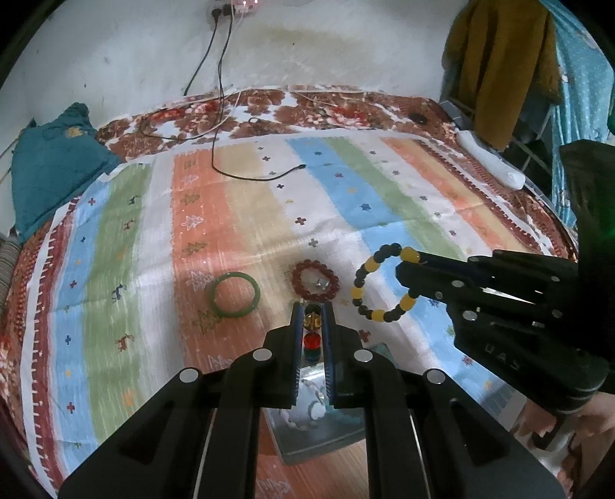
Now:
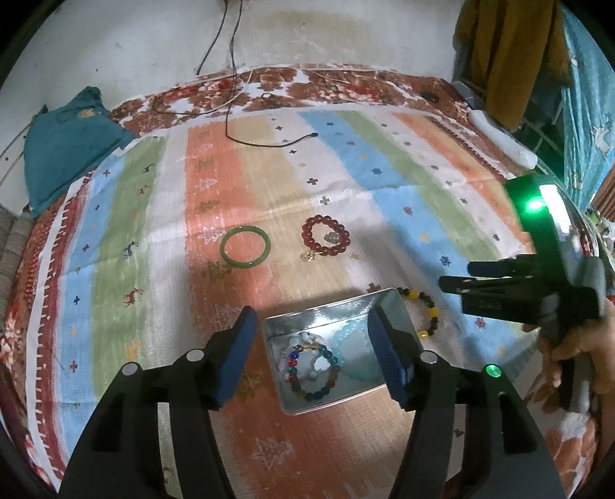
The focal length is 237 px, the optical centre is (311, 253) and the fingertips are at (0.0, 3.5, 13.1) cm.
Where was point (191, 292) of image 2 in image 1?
[182, 343]
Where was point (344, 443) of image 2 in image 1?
[339, 482]
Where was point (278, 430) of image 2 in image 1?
[275, 471]
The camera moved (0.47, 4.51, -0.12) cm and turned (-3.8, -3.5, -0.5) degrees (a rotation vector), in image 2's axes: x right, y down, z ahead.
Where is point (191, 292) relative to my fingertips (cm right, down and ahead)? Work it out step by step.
Match in image 1: (182, 343)
Lens distortion: too large to triangulate
Depth by eye ≈ 27.2 cm
Right of the camera ≈ -15.4 cm
Down from the camera ≈ 5.0 cm
From the fingertips = (right, down, depth) − fingertips = (-15.4, 5.0, 27.2) − (0.0, 3.5, 13.1) = (-15.4, 1.5, 14.1) cm
If I closed now, would that point be between the fingertips? no
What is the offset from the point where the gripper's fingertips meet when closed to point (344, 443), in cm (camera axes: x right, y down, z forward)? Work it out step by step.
Match in image 1: (339, 482)
Lens distortion: too large to triangulate
Depth by eye ≈ 18.5 cm
Right of the camera ≈ 3.3 cm
Down from the camera ≈ 19.8 cm
From the fingertips = (right, down, depth) − fingertips = (3.3, 19.8, 18.5) − (0.0, 3.5, 13.1) = (3.3, 16.3, 5.4) cm
If I closed now, would that point be between the fingertips? no
